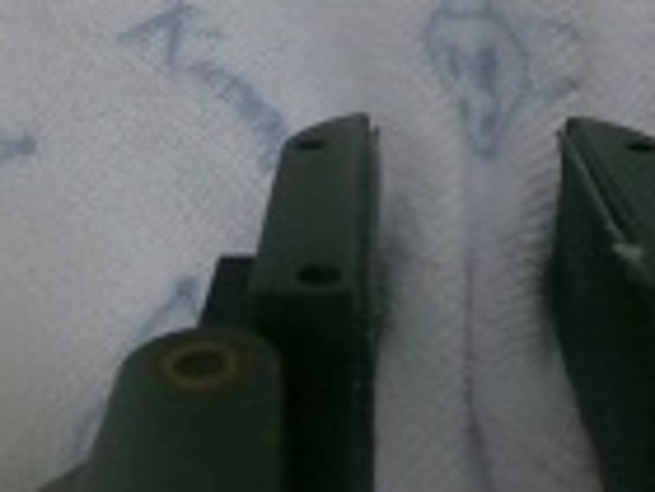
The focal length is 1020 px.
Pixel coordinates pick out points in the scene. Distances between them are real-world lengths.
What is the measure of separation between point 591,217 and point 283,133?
3.7 centimetres

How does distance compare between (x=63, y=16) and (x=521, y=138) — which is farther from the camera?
(x=63, y=16)

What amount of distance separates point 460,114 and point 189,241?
30 mm

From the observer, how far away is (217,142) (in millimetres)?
108

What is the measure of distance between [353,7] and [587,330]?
0.157 ft

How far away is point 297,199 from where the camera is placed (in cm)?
8.6

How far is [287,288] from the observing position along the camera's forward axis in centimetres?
7.4

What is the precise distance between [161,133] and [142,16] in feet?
0.059

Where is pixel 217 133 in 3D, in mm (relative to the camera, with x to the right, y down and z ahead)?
(-12, -12, 109)

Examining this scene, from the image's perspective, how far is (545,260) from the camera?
9.4 centimetres

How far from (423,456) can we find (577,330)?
1.7 cm

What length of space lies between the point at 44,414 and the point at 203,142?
31 mm

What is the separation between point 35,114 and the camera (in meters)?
0.113

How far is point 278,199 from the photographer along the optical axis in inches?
3.38

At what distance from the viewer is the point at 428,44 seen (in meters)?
0.106

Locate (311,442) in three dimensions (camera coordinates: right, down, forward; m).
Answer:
(-0.001, 0.014, 0.075)

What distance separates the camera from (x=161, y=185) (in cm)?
10.6

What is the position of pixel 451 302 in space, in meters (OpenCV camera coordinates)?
(0.011, 0.005, 0.094)

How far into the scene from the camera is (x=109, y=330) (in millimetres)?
100
